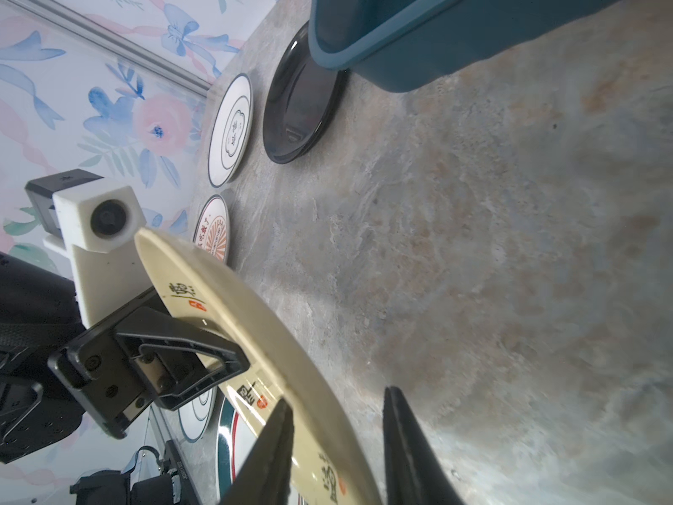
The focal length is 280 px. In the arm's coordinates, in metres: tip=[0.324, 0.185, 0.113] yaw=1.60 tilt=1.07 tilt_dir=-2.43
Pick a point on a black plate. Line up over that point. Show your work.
Black plate: at (306, 86)
Where the gripper would land: (469, 385)
Error right in the picture: about -0.147 m
Error up in the picture: about 0.290 m
Picture right, in the arm's axes = (cos(yaw), sin(yaw)) = (cos(1.60), sin(1.60)) = (-0.029, 1.000)
Picture up, in the arm's axes = (-sin(yaw), cos(yaw)) = (-1.000, -0.029)
Move = error right * picture right + error up * picture up = -0.147 * (-0.029, 1.000) + 0.290 * (-1.000, -0.029) = (-0.286, -0.155) m
Target = tip + move = (0.324, 0.185) + (-0.286, -0.155) = (0.038, 0.030) m
Distance to move = sqrt((-0.286)^2 + (-0.155)^2) = 0.325 m
Already lined up (within 0.02 m)? 0.325 >= 0.02, so no
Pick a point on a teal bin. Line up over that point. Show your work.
Teal bin: at (402, 43)
Where the gripper would land: (469, 385)
Error right in the picture: about 0.017 m (measured parallel to the ground, though from here the point appears left of the landing spot)
Error up in the picture: about 0.162 m
Picture right, in the arm's axes = (cos(yaw), sin(yaw)) = (cos(1.60), sin(1.60)) = (-0.029, 1.000)
Picture up, in the arm's axes = (-sin(yaw), cos(yaw)) = (-1.000, -0.029)
Move = error right * picture right + error up * picture up = 0.017 * (-0.029, 1.000) + 0.162 * (-1.000, -0.029) = (-0.162, 0.012) m
Target = tip + move = (0.324, 0.185) + (-0.162, 0.012) = (0.162, 0.197) m
Distance to move = sqrt((-0.162)^2 + 0.012^2) = 0.162 m
Already lined up (within 0.02 m)? 0.162 >= 0.02, so no
